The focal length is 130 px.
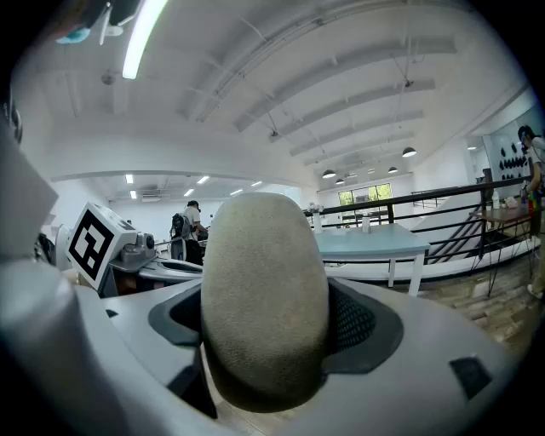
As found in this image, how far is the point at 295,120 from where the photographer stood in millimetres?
3255

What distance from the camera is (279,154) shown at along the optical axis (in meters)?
4.679

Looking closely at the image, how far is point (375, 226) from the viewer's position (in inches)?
43.95

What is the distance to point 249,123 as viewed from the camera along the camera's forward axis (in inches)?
115.05

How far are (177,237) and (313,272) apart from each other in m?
2.093

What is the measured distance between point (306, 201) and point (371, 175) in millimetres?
3597

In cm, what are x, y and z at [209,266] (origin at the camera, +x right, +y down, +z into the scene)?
(-4.1, 3.3, 7.6)

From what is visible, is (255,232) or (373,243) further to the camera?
(373,243)

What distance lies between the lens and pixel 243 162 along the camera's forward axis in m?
3.492

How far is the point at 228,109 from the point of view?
2.355 meters

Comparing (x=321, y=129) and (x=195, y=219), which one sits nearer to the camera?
(x=195, y=219)

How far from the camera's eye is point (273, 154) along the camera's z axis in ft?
14.523

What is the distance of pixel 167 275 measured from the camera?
10.8cm

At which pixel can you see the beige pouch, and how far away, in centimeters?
(265, 298), 7.3 centimeters

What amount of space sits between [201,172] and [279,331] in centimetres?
314.1

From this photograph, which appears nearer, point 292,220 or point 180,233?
point 292,220

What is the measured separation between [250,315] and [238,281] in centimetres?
2.4

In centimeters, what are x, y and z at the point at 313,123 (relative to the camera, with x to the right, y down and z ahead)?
(133.6, -295.8, 348.2)
